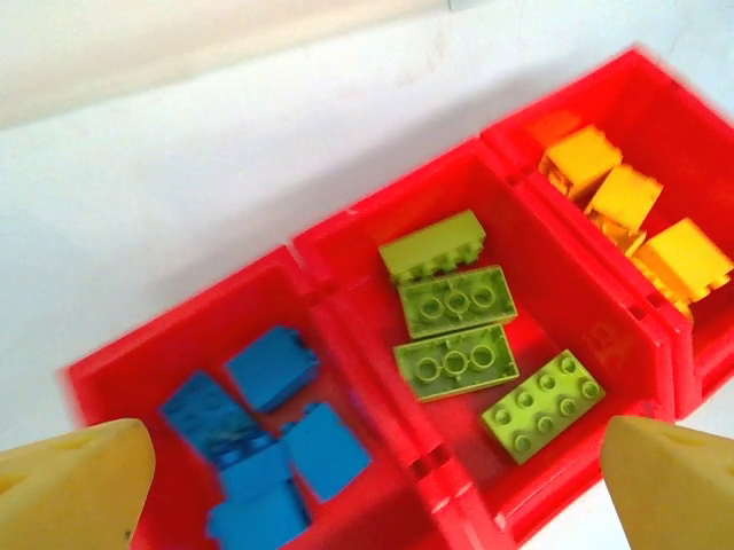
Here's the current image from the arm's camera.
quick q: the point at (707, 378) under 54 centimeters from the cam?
Yes
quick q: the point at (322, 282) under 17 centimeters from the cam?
No
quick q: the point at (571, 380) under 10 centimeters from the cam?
No
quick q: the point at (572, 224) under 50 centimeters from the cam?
Yes
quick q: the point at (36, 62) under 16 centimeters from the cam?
No
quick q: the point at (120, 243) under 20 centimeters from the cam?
No
